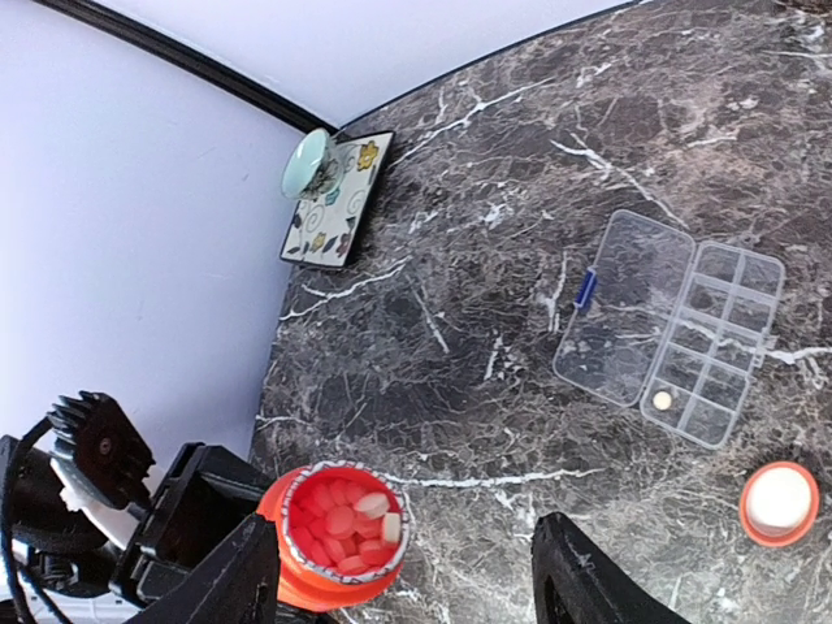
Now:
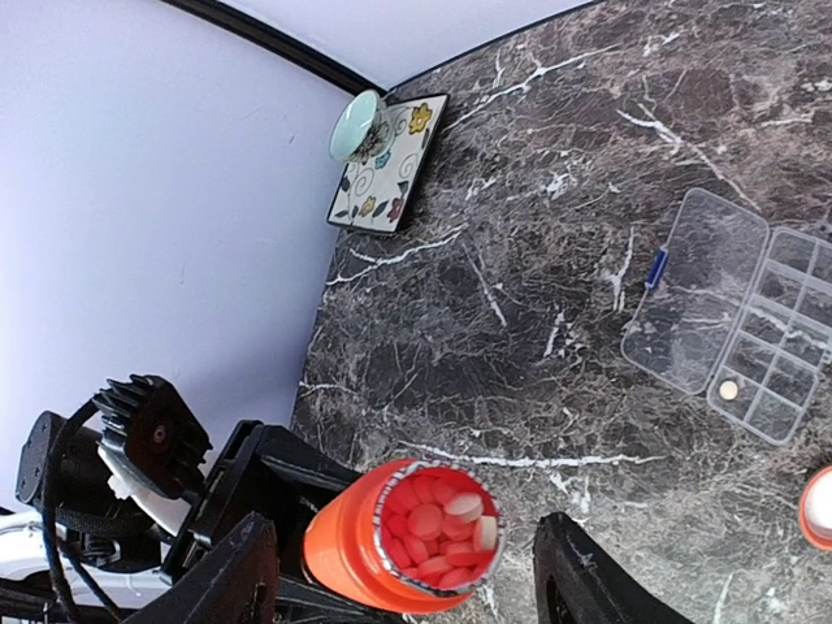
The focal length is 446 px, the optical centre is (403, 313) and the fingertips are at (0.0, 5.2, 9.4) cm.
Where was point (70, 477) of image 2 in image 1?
[29, 497]
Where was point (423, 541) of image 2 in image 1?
[338, 540]
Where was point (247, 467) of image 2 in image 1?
[189, 483]
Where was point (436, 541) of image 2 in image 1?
[352, 541]
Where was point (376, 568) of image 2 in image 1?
[297, 562]
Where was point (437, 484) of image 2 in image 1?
[349, 486]
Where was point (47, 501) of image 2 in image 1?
[5, 518]
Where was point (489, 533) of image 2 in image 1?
[392, 527]
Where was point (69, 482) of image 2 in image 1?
[28, 502]
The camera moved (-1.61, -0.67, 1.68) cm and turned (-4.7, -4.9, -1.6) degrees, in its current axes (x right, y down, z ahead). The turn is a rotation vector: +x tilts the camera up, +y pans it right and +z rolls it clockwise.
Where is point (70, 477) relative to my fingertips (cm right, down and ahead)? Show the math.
Match in image 1: (29, 497)
Lens distortion: too large to triangulate
Estimated depth ≈ 17.9 cm
Right of the camera ≈ -17.6 cm
Down from the camera ≈ 8.7 cm
Offset = (right, down, depth) − fingertips = (-17.6, 8.7, 17.9) − (0.0, 5.2, 9.4) = (-17.6, 3.5, 8.5) cm
Would the fingertips close on that exact spot? no
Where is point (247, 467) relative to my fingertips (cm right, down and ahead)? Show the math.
Match in image 1: (189, 483)
Lens distortion: too large to triangulate
Estimated depth ≈ 19.6 cm
Right of the camera ≈ -7.5 cm
Down from the camera ≈ 7.4 cm
Offset = (right, down, depth) − fingertips = (-7.5, 7.4, 19.6) − (0.0, 5.2, 9.4) = (-7.5, 2.2, 10.2) cm
Would the fingertips close on that exact spot? no
